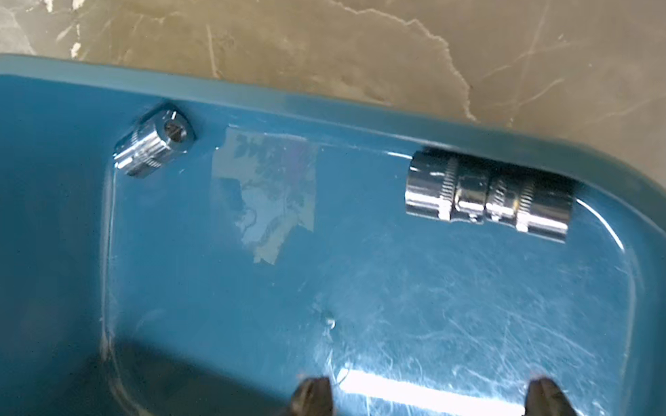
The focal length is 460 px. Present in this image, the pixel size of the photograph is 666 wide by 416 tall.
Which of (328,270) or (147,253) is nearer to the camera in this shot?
(328,270)

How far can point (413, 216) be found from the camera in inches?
6.45

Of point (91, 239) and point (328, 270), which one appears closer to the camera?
point (328, 270)

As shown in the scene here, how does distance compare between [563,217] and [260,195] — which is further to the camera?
[260,195]

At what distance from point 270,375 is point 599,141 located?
0.152 meters

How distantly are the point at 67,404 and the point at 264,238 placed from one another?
10.9cm

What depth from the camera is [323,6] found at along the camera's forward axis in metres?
0.165

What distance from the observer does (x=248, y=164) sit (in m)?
0.189

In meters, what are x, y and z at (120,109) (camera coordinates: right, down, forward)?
(-0.082, -0.038, 0.196)

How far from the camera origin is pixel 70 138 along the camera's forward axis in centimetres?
19.3

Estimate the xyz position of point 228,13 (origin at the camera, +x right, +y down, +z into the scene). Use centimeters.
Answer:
(-4.0, -7.3, 18.5)

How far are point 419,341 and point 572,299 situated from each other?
0.056 m

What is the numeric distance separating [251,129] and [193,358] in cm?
9.7

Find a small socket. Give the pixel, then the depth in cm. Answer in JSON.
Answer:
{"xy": [153, 150], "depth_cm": 19.1}

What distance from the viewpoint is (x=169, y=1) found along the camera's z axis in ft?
0.648

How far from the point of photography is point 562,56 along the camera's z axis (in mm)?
132

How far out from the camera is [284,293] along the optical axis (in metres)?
0.193

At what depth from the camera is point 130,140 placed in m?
0.195
